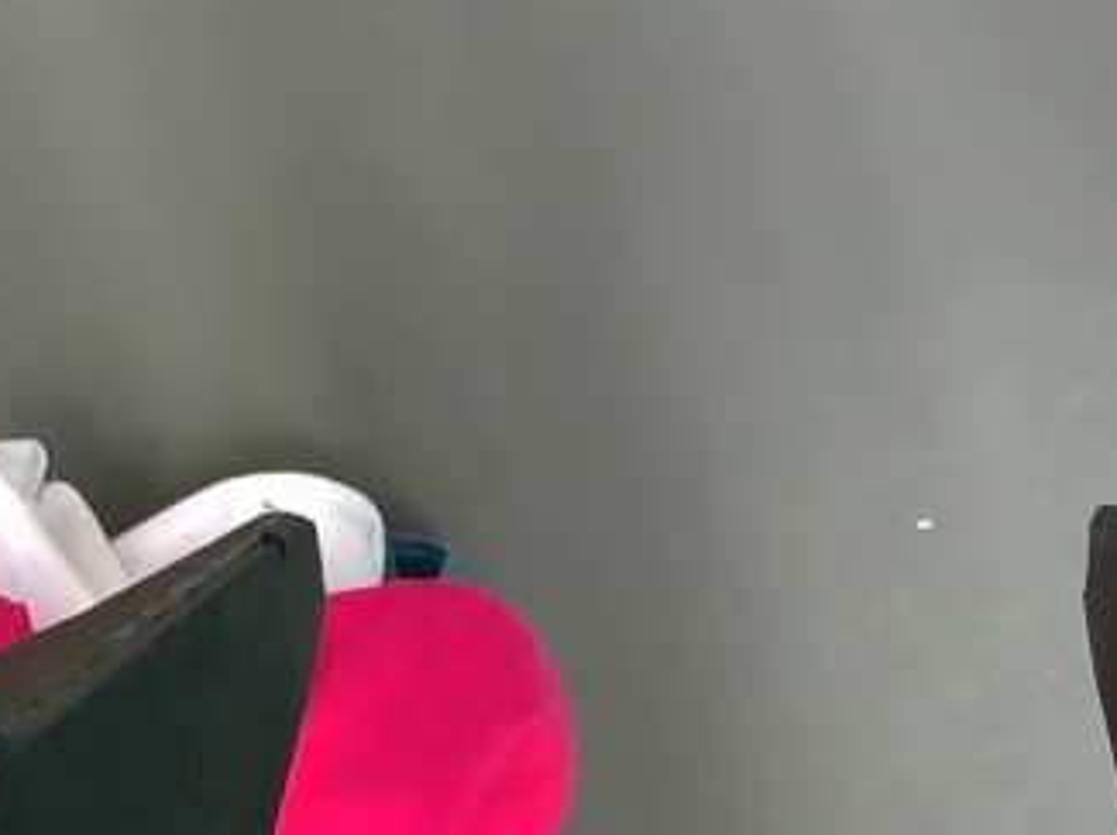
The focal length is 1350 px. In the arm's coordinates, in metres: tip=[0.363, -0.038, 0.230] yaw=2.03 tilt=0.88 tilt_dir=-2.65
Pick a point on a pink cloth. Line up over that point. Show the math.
Pink cloth: at (431, 778)
Spot straight below the gripper: (744, 445)
Error right in the picture: about -0.058 m
Error up in the picture: about -0.058 m
Picture right, in the arm's axes = (cos(yaw), sin(yaw)) = (cos(2.03), sin(2.03)) = (-0.443, 0.896)
Picture up, in the arm's axes = (-sin(yaw), cos(yaw)) = (-0.896, -0.443)
Move = error right * picture right + error up * picture up = -0.058 * (-0.443, 0.896) + (-0.058) * (-0.896, -0.443) = (0.078, -0.026) m
Target = tip + move = (0.363, -0.038) + (0.078, -0.026) = (0.441, -0.064) m
Length of the move = sqrt(0.078^2 + (-0.026)^2) = 0.082 m
Lined up before the move (within 0.02 m)? 0.082 >= 0.02, so no
